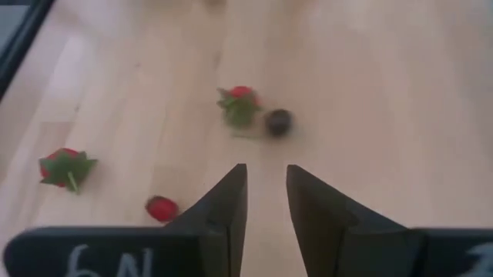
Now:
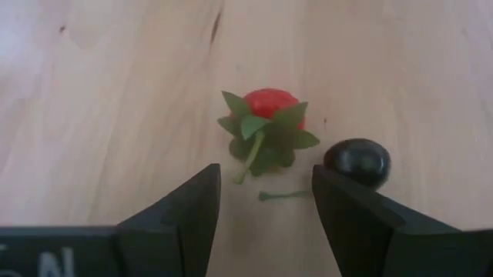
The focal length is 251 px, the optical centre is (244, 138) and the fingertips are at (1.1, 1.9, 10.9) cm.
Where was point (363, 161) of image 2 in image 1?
[280, 120]
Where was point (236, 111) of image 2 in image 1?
[224, 97]
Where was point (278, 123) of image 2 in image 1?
[243, 101]
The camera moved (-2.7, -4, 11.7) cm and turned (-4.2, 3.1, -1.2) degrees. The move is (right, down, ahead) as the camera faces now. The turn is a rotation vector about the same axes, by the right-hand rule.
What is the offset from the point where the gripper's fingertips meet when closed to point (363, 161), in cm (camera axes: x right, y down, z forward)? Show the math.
In image 1: (280, 120)
Lens distortion: small
Without the rotation = (280, 120) rotated by (4.2, -3.1, 1.2) degrees = (267, 102)
Shift in x = 267 - 363 = -96 px
Pixels from centre = 267 - 244 = 23 px
Depth = (focal length * move right - pixels from centre * move ahead) / shift = (251 * (-2.7) - 23 * 11.7) / (-96) = (-677.7 - 269.1) / (-96) = -946.8 / (-96) = 9.9 cm
Right of the camera = (x - centre x) * depth / focal length = (363 - 244) * 9.9 / 251 = 4.7 cm
Down from the camera = (y - centre y) * depth / focal length = (161 - 138) * 9.9 / 251 = 0.9 cm
From the fingertips = (right, down, depth) - fingertips = (4.7, 0.9, 9.9) - (1.1, 1.9, 10.9) = (3.6, -1.0, -1.0) cm
Between the fingers? maybe
